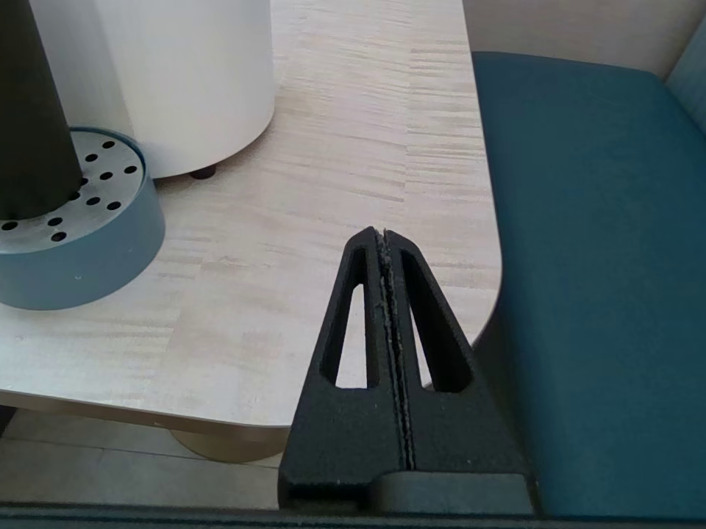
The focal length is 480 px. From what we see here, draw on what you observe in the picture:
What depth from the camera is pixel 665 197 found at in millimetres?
868

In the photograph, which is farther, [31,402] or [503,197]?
[503,197]

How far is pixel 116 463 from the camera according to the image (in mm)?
1008

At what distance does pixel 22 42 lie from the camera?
0.208 meters

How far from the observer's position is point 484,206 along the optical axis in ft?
1.169

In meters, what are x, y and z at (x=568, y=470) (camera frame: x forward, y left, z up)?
(0.545, -0.246, -0.236)

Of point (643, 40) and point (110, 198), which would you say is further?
point (643, 40)

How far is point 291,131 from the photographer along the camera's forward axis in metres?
0.415

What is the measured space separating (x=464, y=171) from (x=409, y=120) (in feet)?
0.282

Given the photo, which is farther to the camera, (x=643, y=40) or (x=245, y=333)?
(x=643, y=40)

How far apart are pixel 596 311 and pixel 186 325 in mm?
612

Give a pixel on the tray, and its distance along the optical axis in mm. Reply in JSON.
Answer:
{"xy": [83, 250], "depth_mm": 253}

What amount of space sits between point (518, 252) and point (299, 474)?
75.0cm

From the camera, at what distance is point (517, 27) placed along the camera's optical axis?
1257mm

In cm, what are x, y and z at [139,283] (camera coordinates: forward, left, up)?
(29.2, 13.5, -1.2)

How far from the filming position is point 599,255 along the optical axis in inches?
30.06

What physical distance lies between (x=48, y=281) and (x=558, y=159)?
2.985 feet

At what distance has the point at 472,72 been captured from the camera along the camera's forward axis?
0.502 metres
